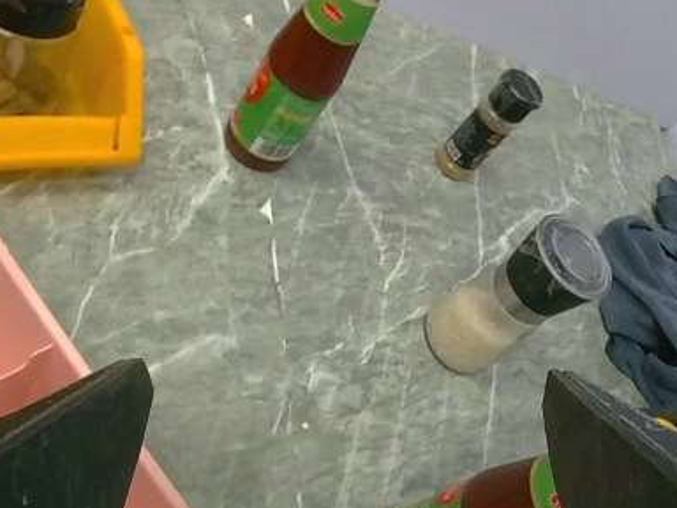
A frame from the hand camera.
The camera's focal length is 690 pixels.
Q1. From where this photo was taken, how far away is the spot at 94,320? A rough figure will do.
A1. 399 mm

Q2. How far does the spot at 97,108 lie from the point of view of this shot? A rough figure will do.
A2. 454 mm

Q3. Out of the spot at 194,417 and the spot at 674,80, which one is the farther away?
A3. the spot at 674,80

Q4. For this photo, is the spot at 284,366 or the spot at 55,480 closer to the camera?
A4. the spot at 55,480

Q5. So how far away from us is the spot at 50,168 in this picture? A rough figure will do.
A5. 437 mm

